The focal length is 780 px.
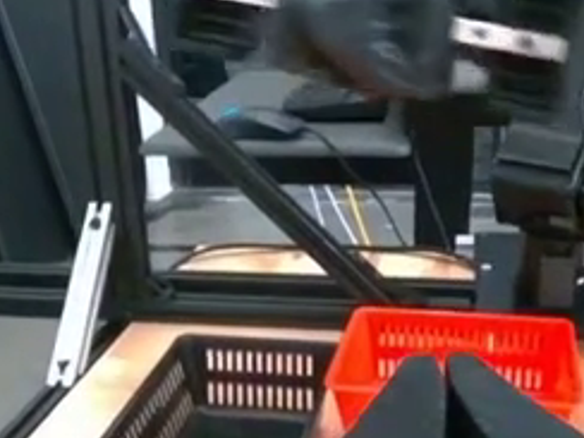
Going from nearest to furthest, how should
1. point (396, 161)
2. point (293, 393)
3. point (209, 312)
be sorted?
point (293, 393) → point (209, 312) → point (396, 161)

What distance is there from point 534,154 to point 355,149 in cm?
47.7

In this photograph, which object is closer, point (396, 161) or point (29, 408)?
point (29, 408)

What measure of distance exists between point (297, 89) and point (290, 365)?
80.0 centimetres

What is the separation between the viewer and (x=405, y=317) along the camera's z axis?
1.780ft

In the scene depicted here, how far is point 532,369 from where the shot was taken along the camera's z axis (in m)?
0.519

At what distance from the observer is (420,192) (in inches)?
40.57

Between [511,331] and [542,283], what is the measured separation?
0.102m

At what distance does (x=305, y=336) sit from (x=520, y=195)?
0.695 feet

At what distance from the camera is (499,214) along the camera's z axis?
60.7cm

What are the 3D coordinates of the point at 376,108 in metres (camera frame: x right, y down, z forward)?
(0.129, -0.163, 1.150)

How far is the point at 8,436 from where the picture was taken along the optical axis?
1.737 feet

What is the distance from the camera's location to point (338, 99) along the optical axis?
1.180 meters

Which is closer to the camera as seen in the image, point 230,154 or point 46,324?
point 230,154

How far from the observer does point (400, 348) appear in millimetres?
545

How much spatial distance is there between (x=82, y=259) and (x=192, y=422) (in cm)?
18.8

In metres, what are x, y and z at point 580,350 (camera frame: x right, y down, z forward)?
(0.231, 0.105, 0.593)

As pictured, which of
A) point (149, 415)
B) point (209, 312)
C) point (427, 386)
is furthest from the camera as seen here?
point (209, 312)

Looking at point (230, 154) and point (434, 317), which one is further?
point (230, 154)

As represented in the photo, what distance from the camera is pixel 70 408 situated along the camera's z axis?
0.559 m

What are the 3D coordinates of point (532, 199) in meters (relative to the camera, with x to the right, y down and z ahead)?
(0.188, -0.015, 0.585)

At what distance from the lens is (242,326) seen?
67.3 cm
